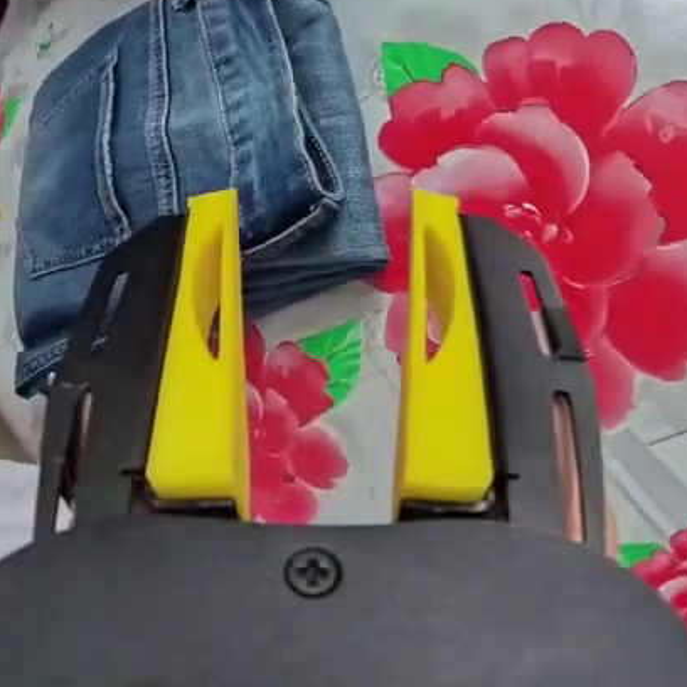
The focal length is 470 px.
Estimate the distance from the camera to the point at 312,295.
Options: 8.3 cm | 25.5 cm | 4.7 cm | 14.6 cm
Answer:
25.5 cm
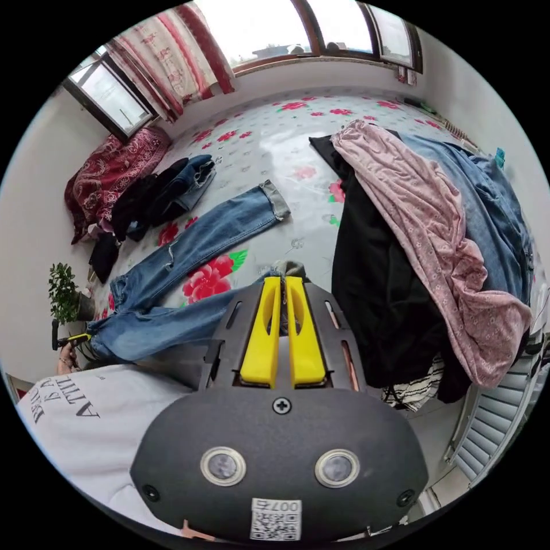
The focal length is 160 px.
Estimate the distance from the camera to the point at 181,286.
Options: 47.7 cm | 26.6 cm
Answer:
47.7 cm
